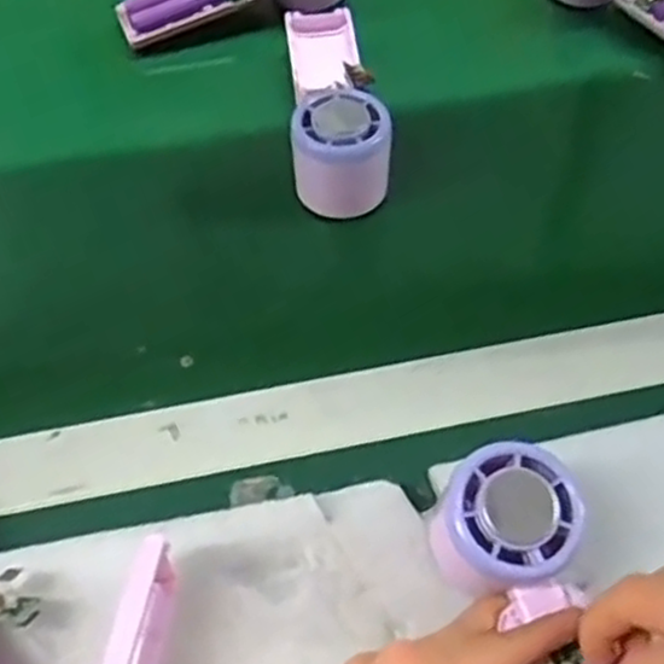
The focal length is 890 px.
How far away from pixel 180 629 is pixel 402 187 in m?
0.53

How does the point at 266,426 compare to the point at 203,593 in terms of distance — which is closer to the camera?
the point at 203,593

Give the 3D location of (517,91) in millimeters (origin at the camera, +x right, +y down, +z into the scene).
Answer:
(148, -193, 712)

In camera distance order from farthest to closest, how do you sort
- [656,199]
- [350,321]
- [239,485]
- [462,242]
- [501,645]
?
[462,242], [656,199], [350,321], [239,485], [501,645]

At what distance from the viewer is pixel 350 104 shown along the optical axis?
509mm

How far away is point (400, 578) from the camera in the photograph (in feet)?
1.30

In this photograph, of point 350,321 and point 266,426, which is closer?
point 266,426

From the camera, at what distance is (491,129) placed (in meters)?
0.75

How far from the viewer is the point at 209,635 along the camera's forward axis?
1.256ft

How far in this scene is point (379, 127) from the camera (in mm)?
502

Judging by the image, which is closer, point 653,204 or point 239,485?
point 239,485

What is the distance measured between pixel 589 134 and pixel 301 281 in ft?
0.88

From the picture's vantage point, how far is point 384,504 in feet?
1.35

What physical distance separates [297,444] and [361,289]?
15.6 cm

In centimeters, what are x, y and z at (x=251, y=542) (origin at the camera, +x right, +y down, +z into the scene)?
(-3.6, 9.5, 40.4)

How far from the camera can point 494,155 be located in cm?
75.5

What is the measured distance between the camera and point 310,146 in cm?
49.8

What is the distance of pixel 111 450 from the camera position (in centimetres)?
44.5

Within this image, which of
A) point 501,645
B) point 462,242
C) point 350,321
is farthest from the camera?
point 462,242

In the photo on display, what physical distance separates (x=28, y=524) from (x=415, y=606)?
0.18 m

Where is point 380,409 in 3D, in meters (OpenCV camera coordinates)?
(0.025, 0.040, 0.456)

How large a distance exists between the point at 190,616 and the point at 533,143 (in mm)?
493
